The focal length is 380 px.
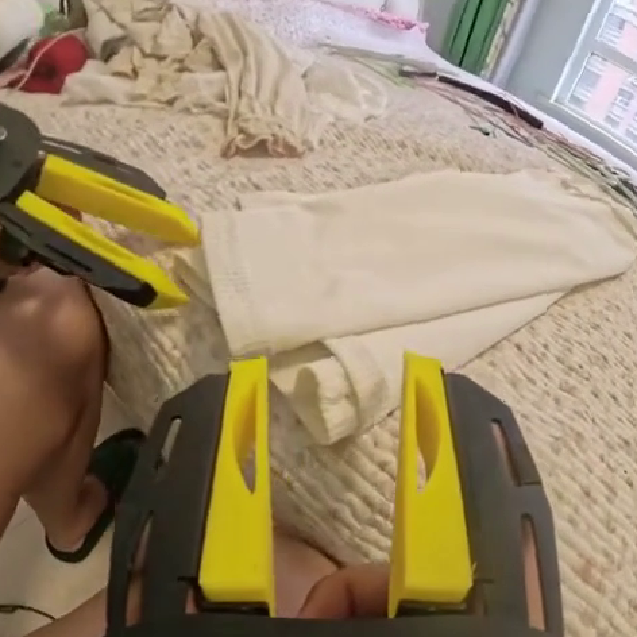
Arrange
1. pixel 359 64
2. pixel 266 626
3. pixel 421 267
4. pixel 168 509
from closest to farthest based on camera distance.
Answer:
1. pixel 266 626
2. pixel 168 509
3. pixel 421 267
4. pixel 359 64

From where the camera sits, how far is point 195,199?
33.6cm

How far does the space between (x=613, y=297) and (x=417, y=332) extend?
349mm

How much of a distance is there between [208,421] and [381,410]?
139 mm

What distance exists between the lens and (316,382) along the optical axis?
20.1 cm

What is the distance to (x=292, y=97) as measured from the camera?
49.9 centimetres

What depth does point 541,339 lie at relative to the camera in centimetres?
30.1

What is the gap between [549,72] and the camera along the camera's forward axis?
6.182ft

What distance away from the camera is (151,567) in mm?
56

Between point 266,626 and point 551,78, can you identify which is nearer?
point 266,626

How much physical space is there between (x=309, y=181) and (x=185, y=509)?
0.387 metres

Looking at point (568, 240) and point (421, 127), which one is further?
point (421, 127)

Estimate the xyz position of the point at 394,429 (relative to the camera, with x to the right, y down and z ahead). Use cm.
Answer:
(4.4, 6.4, 21.0)

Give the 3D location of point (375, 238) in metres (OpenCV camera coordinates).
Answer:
(0.047, -0.067, 0.309)

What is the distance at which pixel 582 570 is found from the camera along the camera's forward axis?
0.159 metres

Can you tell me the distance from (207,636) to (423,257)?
11.88 inches

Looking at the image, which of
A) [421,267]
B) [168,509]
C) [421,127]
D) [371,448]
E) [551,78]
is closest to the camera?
[168,509]

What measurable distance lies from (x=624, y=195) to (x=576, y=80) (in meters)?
1.904

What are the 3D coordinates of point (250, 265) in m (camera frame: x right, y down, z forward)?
(-0.045, -0.036, 0.250)

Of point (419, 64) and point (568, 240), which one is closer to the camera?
point (568, 240)

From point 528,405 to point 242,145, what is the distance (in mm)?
397

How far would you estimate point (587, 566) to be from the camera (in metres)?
0.161

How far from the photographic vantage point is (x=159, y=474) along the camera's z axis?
7.4 centimetres
